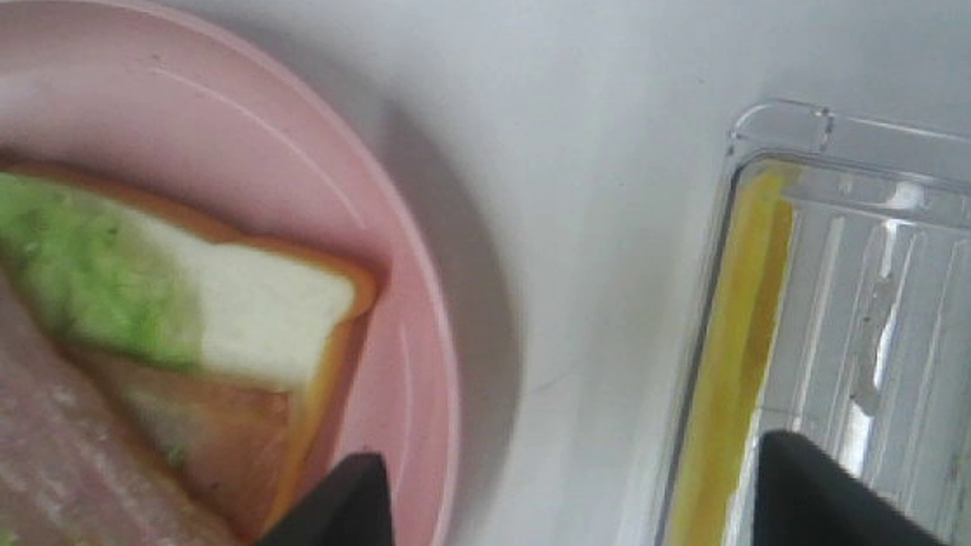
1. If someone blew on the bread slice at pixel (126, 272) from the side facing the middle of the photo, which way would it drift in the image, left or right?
Left.
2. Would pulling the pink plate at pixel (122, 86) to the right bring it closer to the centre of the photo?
Yes.
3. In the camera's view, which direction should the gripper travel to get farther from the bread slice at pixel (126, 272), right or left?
Right.
